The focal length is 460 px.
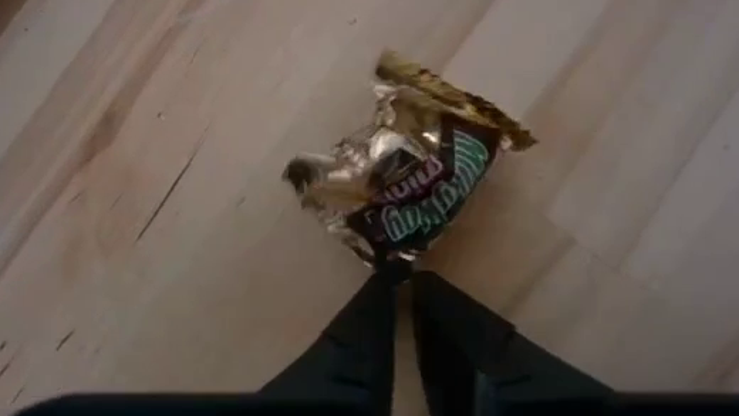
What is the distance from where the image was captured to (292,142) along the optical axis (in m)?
0.10

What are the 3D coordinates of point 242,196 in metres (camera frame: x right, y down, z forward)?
(-0.029, -0.003, 0.105)

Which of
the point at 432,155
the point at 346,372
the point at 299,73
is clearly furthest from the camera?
the point at 299,73

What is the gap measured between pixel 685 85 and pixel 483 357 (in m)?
0.07

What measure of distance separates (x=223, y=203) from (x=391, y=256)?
0.04m

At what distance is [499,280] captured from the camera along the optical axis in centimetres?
9.5

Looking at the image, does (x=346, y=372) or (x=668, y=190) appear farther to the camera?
(x=668, y=190)

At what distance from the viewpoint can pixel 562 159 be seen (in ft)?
0.31

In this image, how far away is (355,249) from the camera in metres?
0.09

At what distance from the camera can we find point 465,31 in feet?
0.33

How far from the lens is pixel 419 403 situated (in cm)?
9.5

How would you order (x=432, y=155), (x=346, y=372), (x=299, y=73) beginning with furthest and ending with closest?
(x=299, y=73) > (x=432, y=155) > (x=346, y=372)

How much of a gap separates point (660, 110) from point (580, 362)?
0.05m

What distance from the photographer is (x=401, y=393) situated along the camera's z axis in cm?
9.6

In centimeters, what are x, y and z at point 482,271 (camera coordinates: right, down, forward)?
(2.3, 1.3, 9.5)

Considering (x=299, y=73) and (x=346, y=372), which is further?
(x=299, y=73)

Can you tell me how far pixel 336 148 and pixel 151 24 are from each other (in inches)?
2.45

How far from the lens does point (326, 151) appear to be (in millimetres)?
103

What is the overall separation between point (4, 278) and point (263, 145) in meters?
0.08

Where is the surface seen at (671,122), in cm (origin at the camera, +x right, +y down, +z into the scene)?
(6.0, -1.7, 9.2)

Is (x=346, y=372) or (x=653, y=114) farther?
(x=653, y=114)

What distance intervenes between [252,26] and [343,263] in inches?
2.36

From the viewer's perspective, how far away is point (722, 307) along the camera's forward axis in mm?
88
